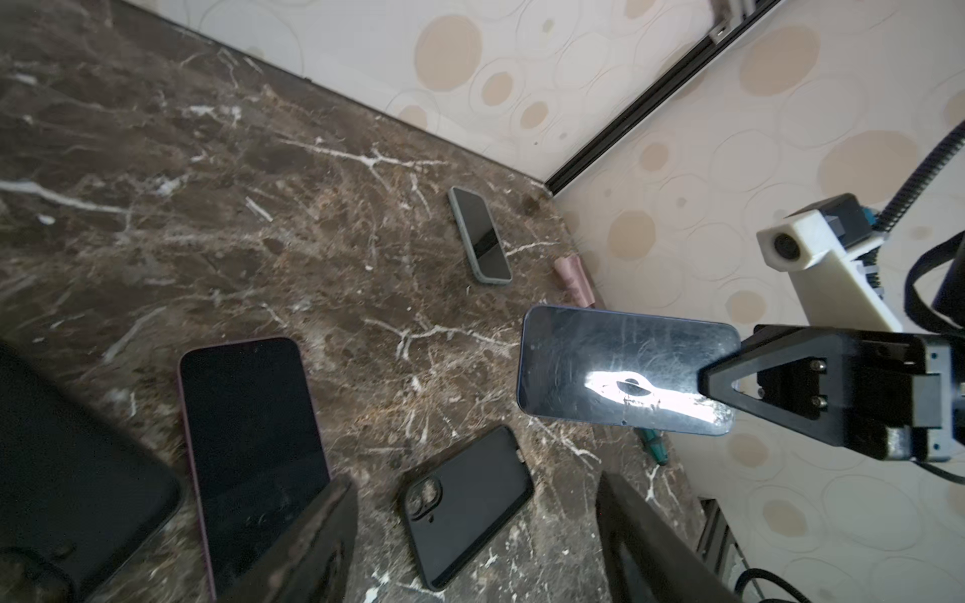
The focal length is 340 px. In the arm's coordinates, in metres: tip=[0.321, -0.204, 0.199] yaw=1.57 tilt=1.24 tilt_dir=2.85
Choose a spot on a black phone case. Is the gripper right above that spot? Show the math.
Black phone case: pixel (484, 482)
Where the gripper would land: (276, 551)
Offset right in the image ~ 0.167 m
Offset up in the image ~ 0.057 m
Image right, in the arm's axes = (cos(yaw), sin(yaw)) = (cos(1.57), sin(1.57)) = (0.001, 1.000)
Image up, in the arm's axes = (-sin(yaw), cos(yaw)) = (-1.000, 0.001)
Move = offset right * image right + offset up * image up = 0.167 * (0.001, 1.000) + 0.057 * (-1.000, 0.001) = (-0.057, 0.167) m
New position = tip + move = (0.321, -0.204) + (-0.057, 0.167) = (0.264, -0.037) m
Length of the move = sqrt((-0.057)**2 + 0.167**2) = 0.176 m
Lined up (within 0.02 m)? 0.176 >= 0.02, so no
